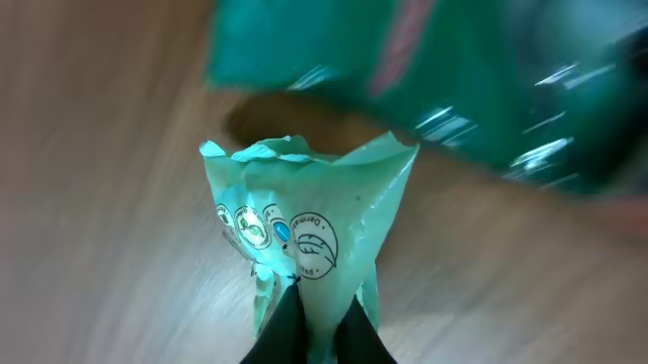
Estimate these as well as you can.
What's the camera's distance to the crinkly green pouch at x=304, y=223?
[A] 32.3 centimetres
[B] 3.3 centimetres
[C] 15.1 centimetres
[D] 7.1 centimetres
[D]
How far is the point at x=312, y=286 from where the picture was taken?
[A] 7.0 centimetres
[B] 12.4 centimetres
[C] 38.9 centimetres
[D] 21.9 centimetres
[A]
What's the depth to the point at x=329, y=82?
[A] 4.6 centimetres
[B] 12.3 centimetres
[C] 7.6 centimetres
[B]
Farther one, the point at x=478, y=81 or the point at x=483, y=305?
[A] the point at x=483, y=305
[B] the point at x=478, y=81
[A]
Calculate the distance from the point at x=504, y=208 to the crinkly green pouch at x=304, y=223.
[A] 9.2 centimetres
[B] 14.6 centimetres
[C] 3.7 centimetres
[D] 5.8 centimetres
[A]
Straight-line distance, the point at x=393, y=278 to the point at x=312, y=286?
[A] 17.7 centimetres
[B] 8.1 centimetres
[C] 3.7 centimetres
[B]
